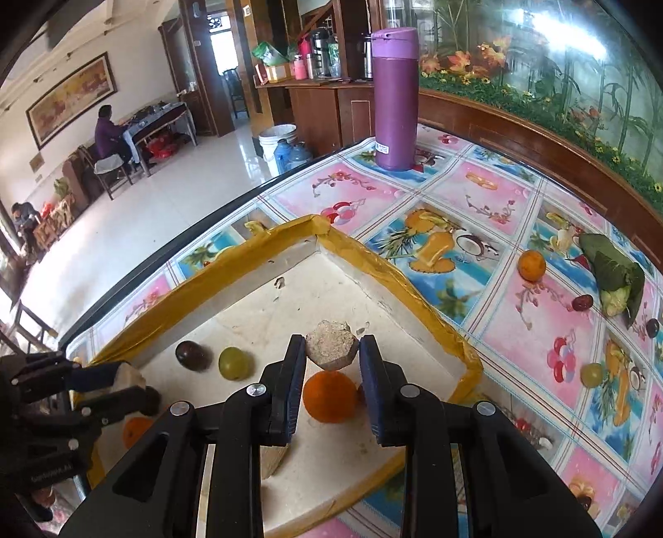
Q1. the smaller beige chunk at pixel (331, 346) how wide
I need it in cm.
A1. 2.3

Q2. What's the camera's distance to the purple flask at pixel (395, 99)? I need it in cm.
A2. 27.0

